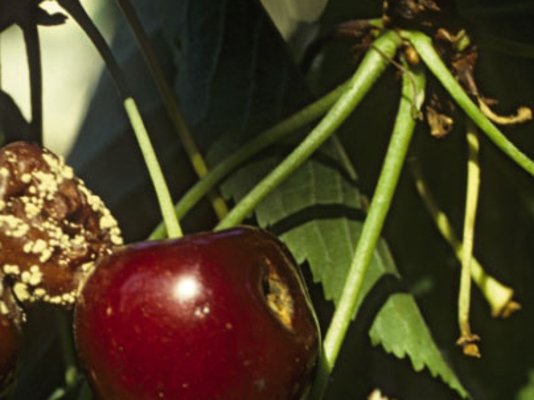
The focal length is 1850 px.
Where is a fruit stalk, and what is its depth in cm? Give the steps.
Position in the image: (323, 127)
Edge pixels: (225, 227), (399, 37)
Apparent size = sqrt((399 - 225)^2 + (227 - 37)^2) = 258 px
Physical size ≈ 2.5 cm
Depth = focal length * physical size / apparent size = 1850 * 2.5 / 258 = 17.9 cm
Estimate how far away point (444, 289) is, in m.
0.225
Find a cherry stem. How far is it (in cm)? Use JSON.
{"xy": [130, 108], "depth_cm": 18.3}
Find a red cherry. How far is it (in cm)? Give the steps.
Position in the image: (198, 341)
Edge pixels: (74, 330), (315, 351)
Apparent size = sqrt((315 - 74)^2 + (351 - 330)^2) = 242 px
Physical size ≈ 2.2 cm
Depth = focal length * physical size / apparent size = 1850 * 2.2 / 242 = 16.8 cm
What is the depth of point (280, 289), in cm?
16.8
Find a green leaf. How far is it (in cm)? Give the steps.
Position in the image: (339, 250)
Edge pixels: (254, 170), (463, 398)
Apparent size = sqrt((463 - 254)^2 + (398 - 170)^2) = 309 px
Physical size ≈ 3.3 cm
Depth = focal length * physical size / apparent size = 1850 * 3.3 / 309 = 19.8 cm
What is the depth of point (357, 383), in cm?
22.7
